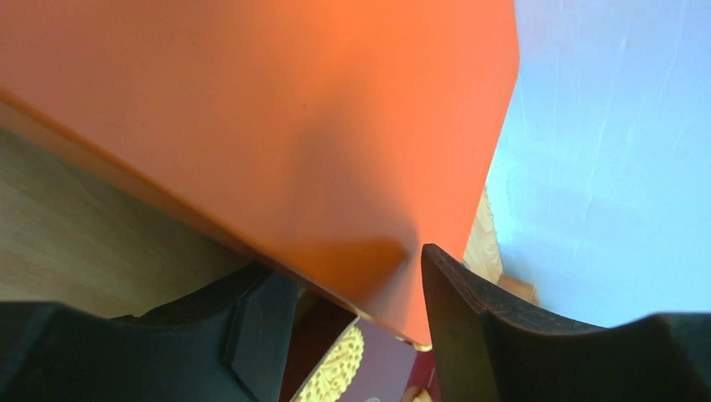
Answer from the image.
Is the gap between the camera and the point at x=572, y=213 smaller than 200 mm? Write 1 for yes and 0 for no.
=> 0
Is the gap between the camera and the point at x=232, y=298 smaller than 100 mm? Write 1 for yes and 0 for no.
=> 1
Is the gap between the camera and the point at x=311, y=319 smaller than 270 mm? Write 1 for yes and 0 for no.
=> 1
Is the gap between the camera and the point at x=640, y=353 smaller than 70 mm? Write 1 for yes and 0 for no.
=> 1
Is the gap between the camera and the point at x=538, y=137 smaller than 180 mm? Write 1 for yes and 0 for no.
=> 0
